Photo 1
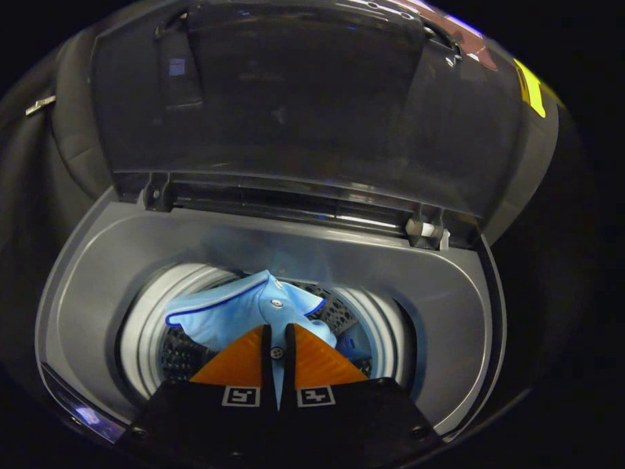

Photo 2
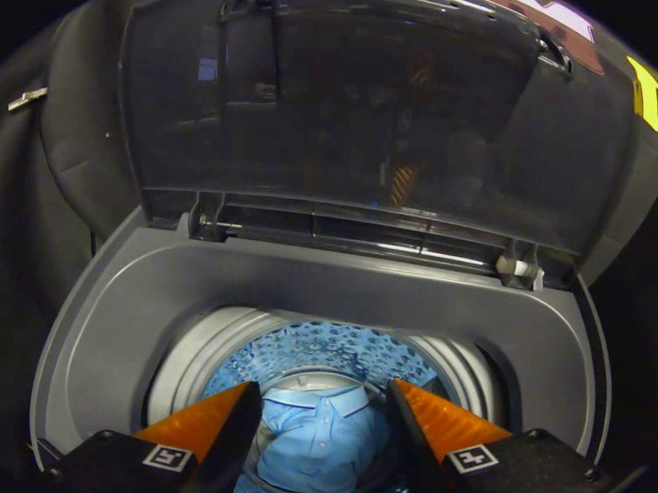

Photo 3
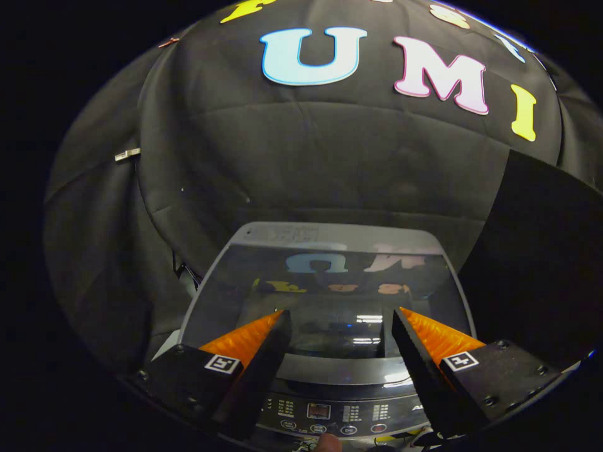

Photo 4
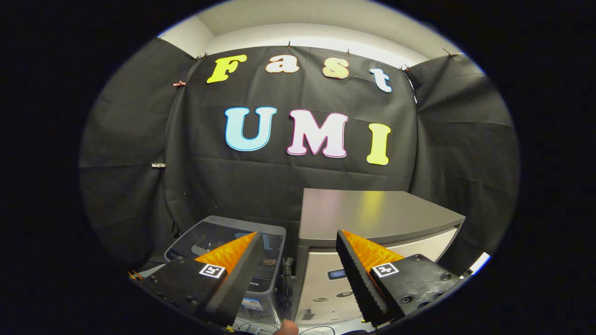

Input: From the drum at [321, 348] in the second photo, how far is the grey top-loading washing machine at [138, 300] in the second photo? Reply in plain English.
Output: 139 millimetres or so.
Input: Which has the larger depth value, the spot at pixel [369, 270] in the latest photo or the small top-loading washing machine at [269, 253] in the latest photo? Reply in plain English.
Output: Looks like the small top-loading washing machine at [269, 253] in the latest photo.
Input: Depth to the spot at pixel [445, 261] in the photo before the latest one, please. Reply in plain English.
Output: The depth is 263 millimetres.
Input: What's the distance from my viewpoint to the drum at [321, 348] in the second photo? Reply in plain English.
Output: Estimated at 191 millimetres.
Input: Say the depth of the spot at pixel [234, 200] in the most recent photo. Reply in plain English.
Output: About 865 millimetres from the camera.
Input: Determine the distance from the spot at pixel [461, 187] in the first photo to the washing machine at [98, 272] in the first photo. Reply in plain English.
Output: I'd say 317 millimetres.
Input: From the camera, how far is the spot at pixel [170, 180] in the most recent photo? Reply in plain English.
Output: Roughly 769 millimetres.
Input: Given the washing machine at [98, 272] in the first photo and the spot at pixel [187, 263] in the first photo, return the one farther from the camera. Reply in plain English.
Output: The spot at pixel [187, 263] in the first photo, by depth.
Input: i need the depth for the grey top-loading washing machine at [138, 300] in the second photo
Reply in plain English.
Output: The camera is 167 millimetres from the grey top-loading washing machine at [138, 300] in the second photo.
